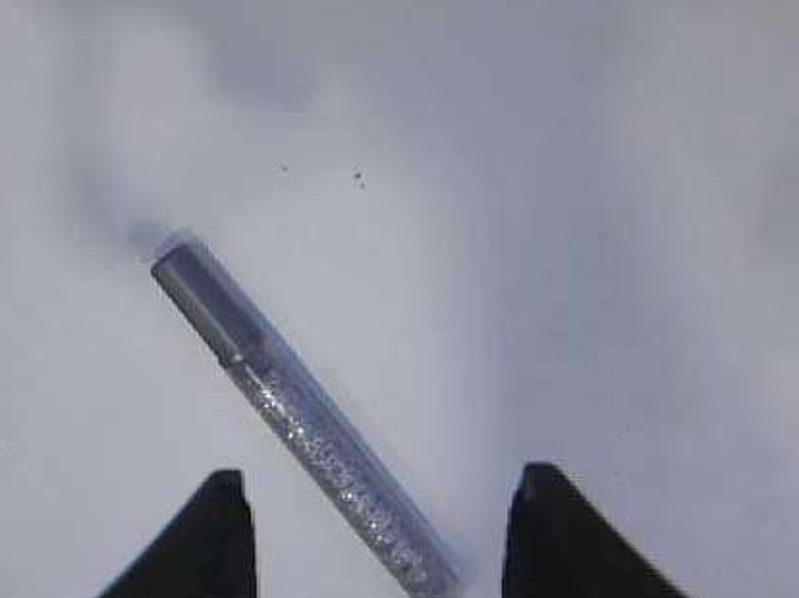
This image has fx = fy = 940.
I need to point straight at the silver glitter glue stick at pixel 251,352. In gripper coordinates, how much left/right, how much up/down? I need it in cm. Shift 3.1 cm left and 4.2 cm down.
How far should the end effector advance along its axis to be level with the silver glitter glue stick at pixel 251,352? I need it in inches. 4.7 in ahead.
